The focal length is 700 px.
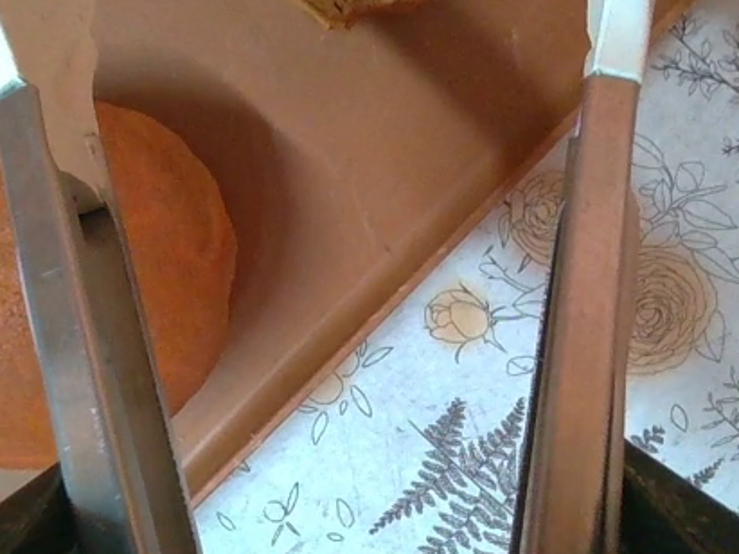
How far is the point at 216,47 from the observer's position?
0.18 meters

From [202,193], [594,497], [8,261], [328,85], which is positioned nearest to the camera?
[594,497]

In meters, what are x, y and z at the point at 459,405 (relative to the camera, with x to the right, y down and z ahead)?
(0.026, 0.038, 0.212)

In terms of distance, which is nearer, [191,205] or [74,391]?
[74,391]

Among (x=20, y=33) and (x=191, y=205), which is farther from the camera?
(x=191, y=205)

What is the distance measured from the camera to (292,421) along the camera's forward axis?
8.17 inches

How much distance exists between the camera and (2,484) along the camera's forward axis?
19.8 centimetres

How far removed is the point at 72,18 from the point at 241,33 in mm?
86

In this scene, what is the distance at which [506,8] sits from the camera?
188mm

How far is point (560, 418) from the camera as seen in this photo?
71 mm

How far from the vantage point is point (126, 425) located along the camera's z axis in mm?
78

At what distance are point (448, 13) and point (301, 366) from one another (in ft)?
0.34

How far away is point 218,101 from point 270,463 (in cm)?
10.5

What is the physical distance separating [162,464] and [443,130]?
0.14 meters

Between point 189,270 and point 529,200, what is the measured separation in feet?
0.33

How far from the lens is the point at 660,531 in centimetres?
7.0

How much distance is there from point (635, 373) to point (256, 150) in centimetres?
13.0

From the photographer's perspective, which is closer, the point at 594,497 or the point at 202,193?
the point at 594,497

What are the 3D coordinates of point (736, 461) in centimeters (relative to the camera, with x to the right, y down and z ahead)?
(11.3, 5.7, 22.5)

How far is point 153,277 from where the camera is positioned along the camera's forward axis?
0.489 feet

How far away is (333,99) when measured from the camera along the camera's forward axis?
18.7 cm

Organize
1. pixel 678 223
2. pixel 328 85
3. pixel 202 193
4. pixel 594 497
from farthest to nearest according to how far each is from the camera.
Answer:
1. pixel 678 223
2. pixel 328 85
3. pixel 202 193
4. pixel 594 497

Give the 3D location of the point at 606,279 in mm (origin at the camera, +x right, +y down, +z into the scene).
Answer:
(24, 0, 73)
